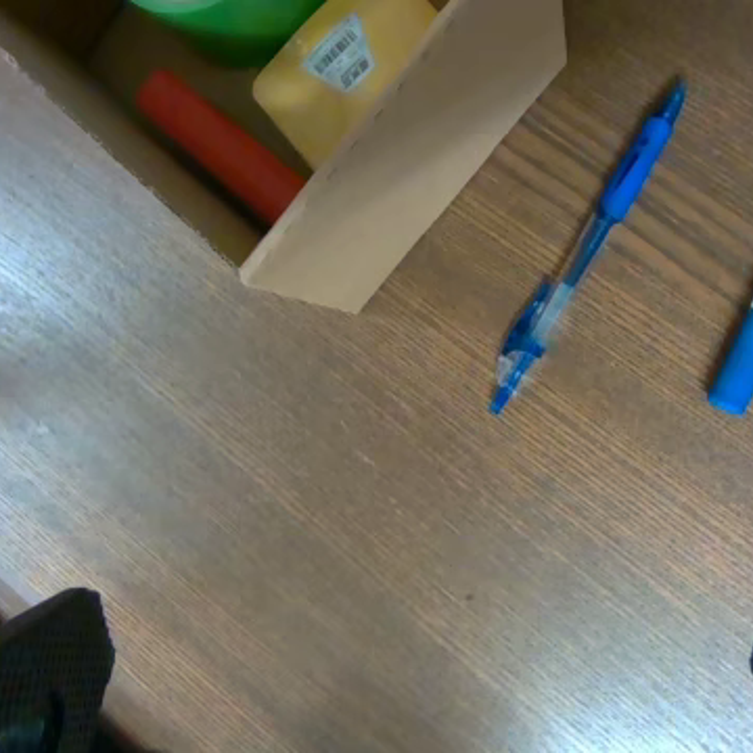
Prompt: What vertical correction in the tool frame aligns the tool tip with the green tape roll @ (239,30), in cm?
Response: Shift 8.4 cm up.

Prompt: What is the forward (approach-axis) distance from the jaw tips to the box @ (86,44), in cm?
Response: About 28.1 cm along the axis.

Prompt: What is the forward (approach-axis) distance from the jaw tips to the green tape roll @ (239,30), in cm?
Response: About 23.2 cm along the axis.

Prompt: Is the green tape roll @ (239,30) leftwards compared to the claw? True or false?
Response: True.

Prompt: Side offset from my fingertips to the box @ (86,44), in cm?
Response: 16.7 cm to the left, approximately.

